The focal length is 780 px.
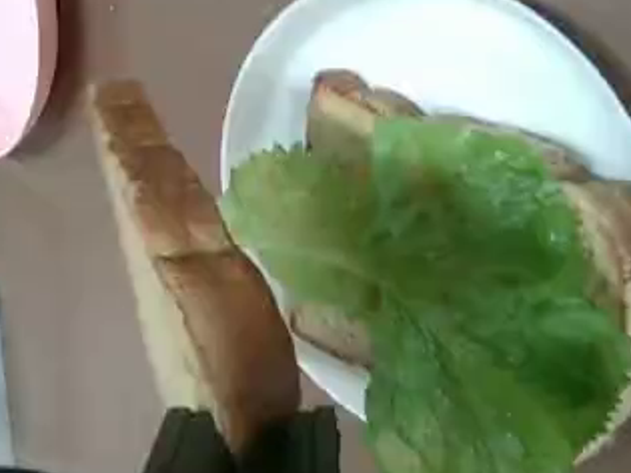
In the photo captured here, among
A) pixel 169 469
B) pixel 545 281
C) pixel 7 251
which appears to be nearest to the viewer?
pixel 169 469

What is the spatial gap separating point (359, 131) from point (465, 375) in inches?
3.67

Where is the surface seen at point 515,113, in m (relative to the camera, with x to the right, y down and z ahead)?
(0.067, -0.041, 0.259)

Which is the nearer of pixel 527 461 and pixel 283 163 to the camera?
pixel 527 461

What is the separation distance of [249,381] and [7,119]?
37.9 centimetres

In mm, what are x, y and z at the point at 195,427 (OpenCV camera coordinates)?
(-20, 32, 131)

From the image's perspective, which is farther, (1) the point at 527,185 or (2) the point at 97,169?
(2) the point at 97,169

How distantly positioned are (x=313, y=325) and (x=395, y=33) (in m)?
0.125

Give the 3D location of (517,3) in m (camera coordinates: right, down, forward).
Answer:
(0.060, -0.070, 0.229)

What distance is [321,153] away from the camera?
0.958 feet

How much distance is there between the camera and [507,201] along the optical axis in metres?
0.236

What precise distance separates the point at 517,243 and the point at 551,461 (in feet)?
0.214

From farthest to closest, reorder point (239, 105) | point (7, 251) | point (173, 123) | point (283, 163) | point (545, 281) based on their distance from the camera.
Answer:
point (7, 251)
point (173, 123)
point (239, 105)
point (283, 163)
point (545, 281)

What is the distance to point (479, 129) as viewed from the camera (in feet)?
0.809

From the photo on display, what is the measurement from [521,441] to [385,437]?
51 mm

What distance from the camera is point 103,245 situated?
0.452 metres

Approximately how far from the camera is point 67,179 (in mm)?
456

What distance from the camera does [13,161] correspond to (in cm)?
48.9

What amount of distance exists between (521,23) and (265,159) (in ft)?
0.345

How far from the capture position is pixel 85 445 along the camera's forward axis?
1.791 ft

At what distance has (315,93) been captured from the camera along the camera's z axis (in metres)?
0.287

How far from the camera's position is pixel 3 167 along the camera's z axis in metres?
0.500
